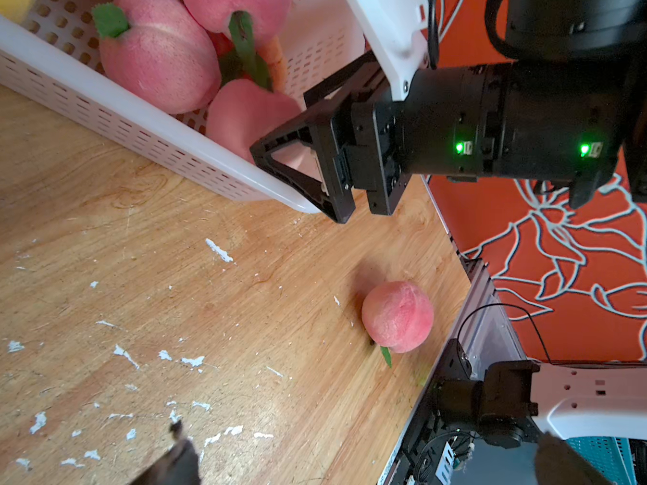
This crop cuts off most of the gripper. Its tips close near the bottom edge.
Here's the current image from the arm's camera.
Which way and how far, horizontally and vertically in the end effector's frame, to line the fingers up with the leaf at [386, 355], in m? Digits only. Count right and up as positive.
(+0.036, -0.169)
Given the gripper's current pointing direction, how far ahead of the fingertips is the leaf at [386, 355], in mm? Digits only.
240
